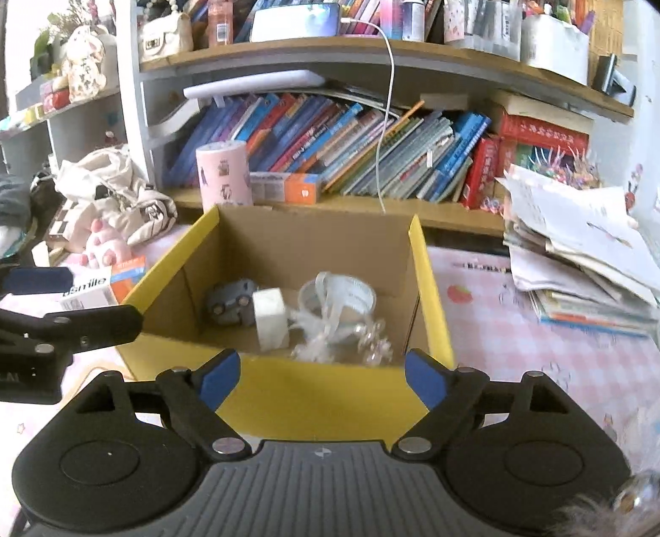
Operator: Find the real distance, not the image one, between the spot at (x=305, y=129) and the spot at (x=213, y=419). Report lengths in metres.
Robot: Approx. 0.555 m
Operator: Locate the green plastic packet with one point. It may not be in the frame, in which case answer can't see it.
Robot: can't see it
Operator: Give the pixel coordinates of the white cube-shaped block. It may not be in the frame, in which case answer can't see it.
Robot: (x=270, y=318)
